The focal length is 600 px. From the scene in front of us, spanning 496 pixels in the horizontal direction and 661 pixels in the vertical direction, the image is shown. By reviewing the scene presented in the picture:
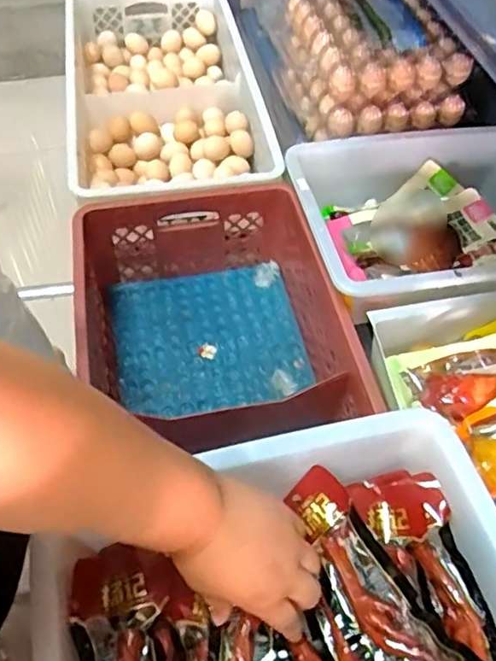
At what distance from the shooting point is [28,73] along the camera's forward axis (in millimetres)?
1430

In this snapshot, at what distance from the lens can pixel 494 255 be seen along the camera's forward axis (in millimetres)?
795

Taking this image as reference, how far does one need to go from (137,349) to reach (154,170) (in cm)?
36.3

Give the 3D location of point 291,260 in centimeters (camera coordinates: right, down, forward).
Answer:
(7.0, -11.3, 97.0)

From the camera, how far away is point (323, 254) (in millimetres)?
764

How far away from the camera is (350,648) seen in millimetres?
497

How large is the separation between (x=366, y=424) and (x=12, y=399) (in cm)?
34.7

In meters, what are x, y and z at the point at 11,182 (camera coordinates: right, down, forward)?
(-0.619, -0.388, 1.542)

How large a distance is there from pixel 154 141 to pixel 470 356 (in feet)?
2.34

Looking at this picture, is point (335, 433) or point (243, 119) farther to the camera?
point (243, 119)

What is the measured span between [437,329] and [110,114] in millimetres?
753

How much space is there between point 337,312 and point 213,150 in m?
0.48

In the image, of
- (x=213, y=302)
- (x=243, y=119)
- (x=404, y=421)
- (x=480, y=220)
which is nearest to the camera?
(x=404, y=421)

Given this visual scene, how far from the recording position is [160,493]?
0.36 metres

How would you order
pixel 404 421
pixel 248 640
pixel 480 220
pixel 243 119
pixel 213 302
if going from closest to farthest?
pixel 248 640, pixel 404 421, pixel 480 220, pixel 213 302, pixel 243 119

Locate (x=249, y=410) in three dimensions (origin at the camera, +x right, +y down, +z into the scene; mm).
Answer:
(2, 96, 734)

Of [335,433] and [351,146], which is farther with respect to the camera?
[351,146]

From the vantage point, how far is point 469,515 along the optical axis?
52.5 centimetres

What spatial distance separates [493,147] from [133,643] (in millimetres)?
825

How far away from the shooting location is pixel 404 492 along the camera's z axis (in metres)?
0.55

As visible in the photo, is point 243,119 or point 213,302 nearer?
point 213,302

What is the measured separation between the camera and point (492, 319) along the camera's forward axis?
0.73 meters

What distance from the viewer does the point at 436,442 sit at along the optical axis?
1.790 ft
